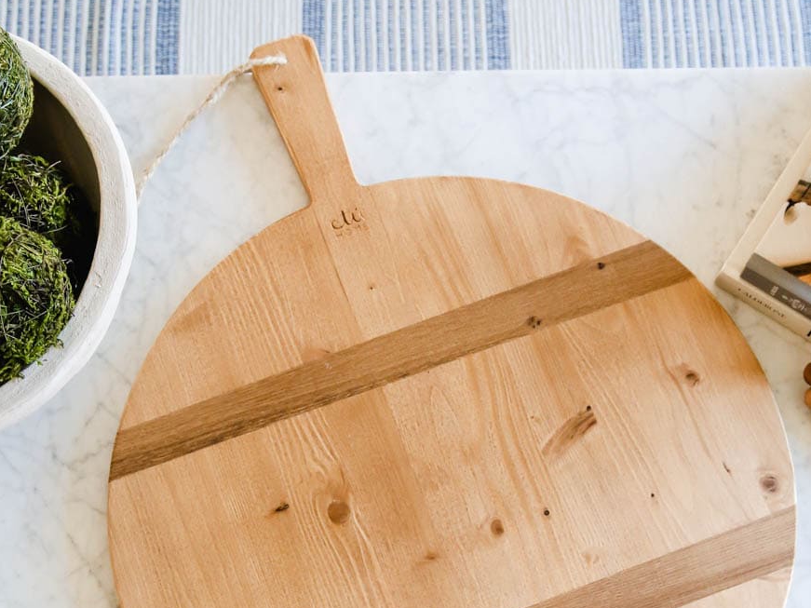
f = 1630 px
**What's the depth to the round wooden cutting board?
(A) 0.30 m
(B) 0.60 m
(C) 0.15 m
(D) 1.21 m**
(D)

**The cutting board handle — real length?
(A) 0.13 m
(B) 0.08 m**
(A)

**How far is the cutting board handle from where the picture was taken?
(A) 1.29 m
(B) 0.78 m**
(A)

**Does the cutting board handle have a width larger than 0.1 m?
(A) Yes
(B) No**
(B)

**Guess how far the decorative moss sphere located at (27, 195) is from the lens.
(A) 1.09 m
(B) 0.55 m
(C) 0.28 m
(D) 0.14 m**
(A)

